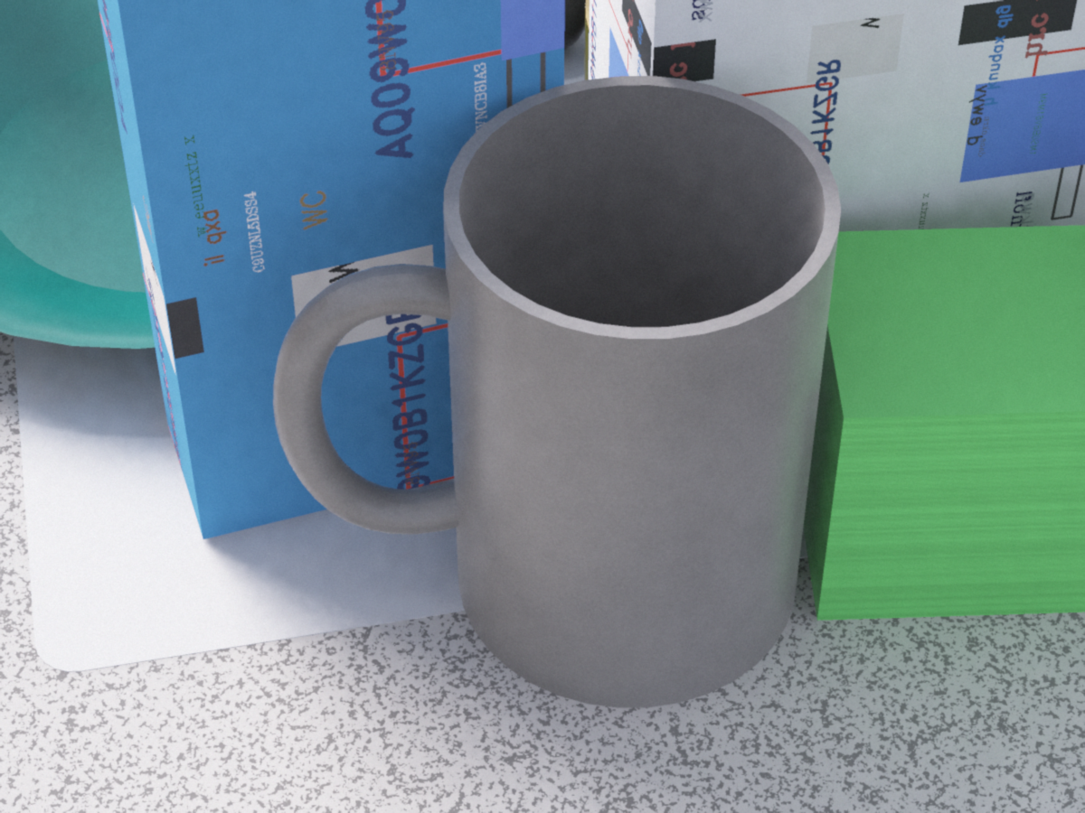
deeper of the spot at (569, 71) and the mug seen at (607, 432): the spot at (569, 71)
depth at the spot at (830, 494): 508 mm
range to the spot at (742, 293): 516 mm
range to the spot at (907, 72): 506 mm
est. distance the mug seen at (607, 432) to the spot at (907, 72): 112 mm
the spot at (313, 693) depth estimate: 520 mm
